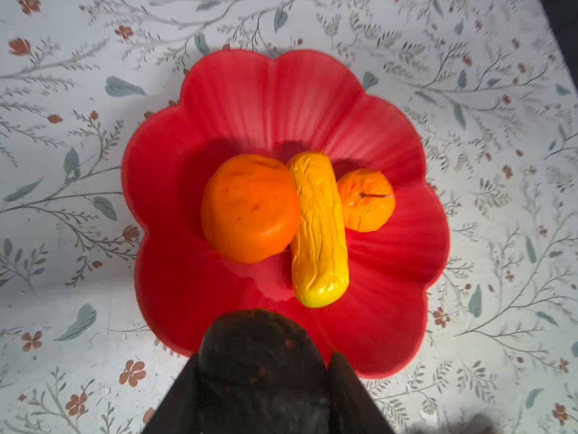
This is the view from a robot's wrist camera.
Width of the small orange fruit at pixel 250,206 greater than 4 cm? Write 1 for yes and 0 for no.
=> 1
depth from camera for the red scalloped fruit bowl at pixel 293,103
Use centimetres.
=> roughly 24.7 cm
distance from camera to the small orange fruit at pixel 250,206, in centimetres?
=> roughly 17.2 cm
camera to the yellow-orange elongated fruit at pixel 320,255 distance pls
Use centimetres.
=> roughly 20.4 cm
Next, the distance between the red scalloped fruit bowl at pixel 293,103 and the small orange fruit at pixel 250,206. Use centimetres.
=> roughly 12.1 cm
